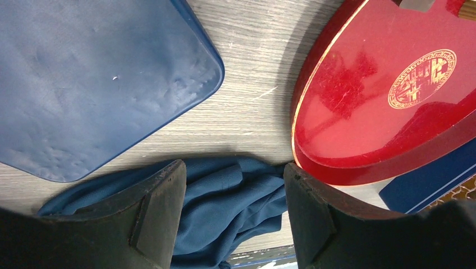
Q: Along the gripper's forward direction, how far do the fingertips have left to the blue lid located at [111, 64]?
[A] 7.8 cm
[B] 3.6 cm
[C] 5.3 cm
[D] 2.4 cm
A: C
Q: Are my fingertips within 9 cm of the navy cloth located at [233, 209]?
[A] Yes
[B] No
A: B
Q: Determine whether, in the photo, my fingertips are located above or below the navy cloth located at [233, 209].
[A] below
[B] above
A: B
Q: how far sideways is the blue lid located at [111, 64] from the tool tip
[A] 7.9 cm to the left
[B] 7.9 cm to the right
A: A
